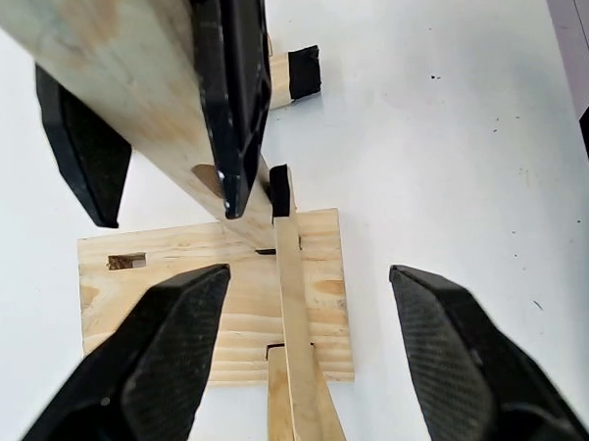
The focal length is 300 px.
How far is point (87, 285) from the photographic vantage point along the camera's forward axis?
0.225 metres

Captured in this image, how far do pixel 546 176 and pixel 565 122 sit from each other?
0.050m

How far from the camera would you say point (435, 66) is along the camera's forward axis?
272 millimetres

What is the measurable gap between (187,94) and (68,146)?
0.037 meters

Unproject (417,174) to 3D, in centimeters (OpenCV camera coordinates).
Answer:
(10.5, -3.9, 25.7)

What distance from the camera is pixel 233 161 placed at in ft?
0.267

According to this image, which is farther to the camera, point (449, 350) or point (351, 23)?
point (351, 23)

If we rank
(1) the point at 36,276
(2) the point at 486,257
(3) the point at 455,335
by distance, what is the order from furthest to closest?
1. (1) the point at 36,276
2. (2) the point at 486,257
3. (3) the point at 455,335

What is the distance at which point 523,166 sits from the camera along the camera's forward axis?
0.249 metres

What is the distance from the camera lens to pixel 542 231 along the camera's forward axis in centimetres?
23.7

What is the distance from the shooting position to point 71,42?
0.067m

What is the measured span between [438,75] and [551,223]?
15.7 cm

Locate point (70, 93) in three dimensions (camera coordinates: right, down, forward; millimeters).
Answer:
(-57, -32, 81)

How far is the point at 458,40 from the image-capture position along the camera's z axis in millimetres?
274

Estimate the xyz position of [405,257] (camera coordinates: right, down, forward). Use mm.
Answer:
(93, 31, 244)

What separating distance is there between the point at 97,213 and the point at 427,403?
110 mm

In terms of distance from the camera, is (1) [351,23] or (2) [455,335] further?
(1) [351,23]

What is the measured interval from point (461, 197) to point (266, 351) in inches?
7.94

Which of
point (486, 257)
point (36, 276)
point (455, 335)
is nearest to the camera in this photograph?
point (455, 335)

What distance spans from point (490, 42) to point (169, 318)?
0.338 metres

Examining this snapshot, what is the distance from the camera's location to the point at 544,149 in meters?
0.249

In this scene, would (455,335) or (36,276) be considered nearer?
(455,335)

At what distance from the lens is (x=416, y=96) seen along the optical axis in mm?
269
